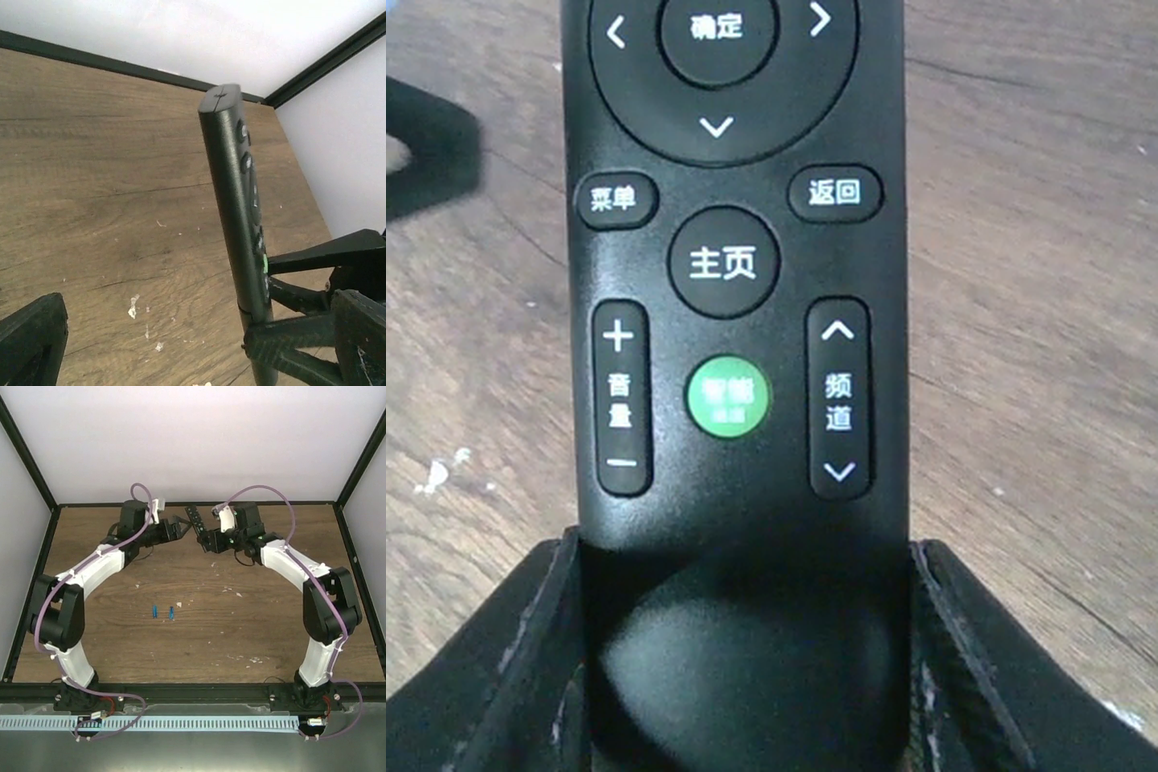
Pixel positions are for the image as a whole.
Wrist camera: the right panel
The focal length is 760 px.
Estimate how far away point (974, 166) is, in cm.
31.3
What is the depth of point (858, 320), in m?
0.08
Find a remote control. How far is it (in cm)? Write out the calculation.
Pixel: (724, 239)
Edges: (573, 317), (907, 311)
Size in pixels = √((907 − 573)² + (317 − 311)²) = 334 px
Real size ≈ 3.7 cm
Depth = focal length × real size / size in pixels = 760 × 3.7 / 334 = 8.4 cm
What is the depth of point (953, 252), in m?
0.30
